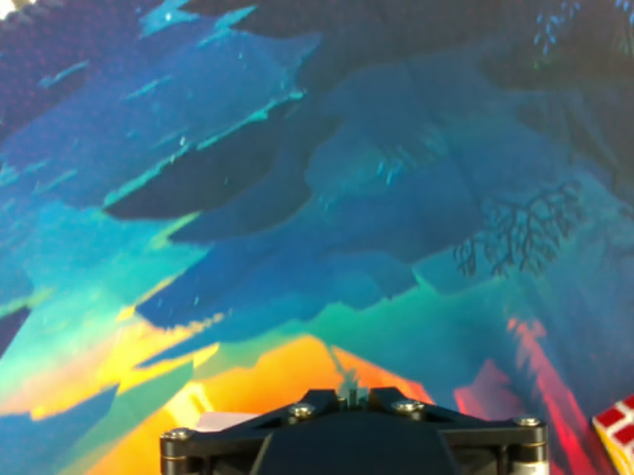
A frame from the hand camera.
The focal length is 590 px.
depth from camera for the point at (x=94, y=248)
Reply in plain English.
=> It's 309 millimetres away.
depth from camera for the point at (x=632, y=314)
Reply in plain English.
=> It's 330 millimetres away.
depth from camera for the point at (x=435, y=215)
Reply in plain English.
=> It's 316 millimetres away.
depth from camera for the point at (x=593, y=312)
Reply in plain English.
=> It's 329 millimetres away.
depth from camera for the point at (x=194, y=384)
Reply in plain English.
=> It's 323 millimetres away.
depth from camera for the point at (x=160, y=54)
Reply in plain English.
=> It's 297 millimetres away.
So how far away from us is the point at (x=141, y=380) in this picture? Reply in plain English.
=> I'd estimate 321 millimetres.
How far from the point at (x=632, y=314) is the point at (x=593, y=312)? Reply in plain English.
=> Straight line: 23 millimetres.
